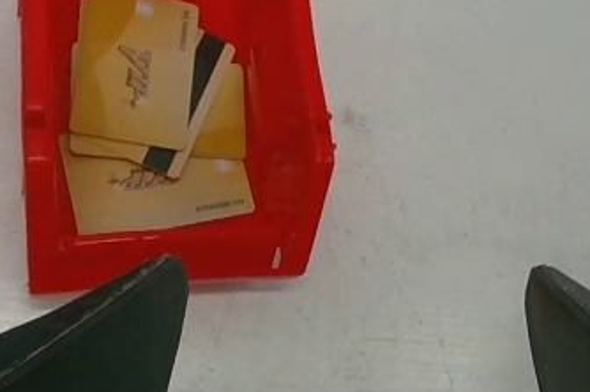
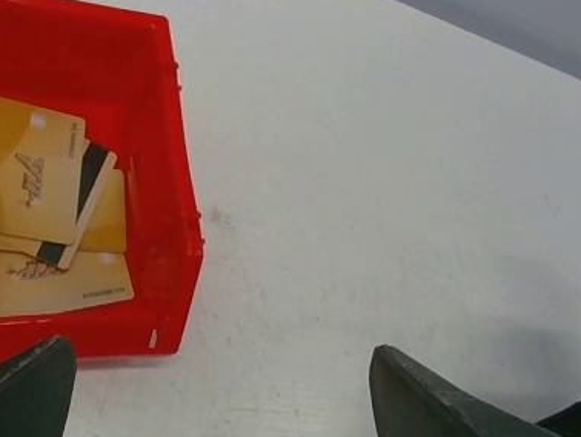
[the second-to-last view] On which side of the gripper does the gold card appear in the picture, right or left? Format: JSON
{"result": "left"}

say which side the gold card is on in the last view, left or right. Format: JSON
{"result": "left"}

